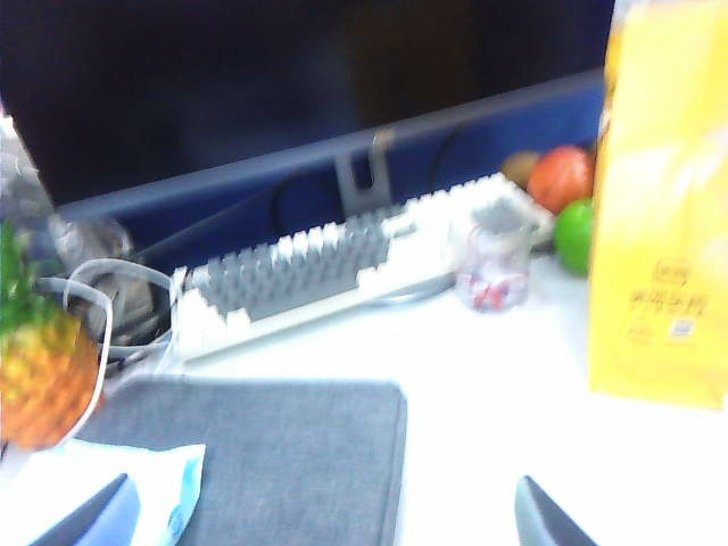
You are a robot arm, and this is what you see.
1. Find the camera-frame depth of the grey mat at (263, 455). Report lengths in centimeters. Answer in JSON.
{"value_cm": 38.3}
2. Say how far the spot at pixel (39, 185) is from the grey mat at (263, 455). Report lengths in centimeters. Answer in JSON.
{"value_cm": 31.8}
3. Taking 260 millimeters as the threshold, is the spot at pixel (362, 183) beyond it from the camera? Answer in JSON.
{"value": true}
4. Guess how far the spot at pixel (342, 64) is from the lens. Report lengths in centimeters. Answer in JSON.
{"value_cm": 47.6}
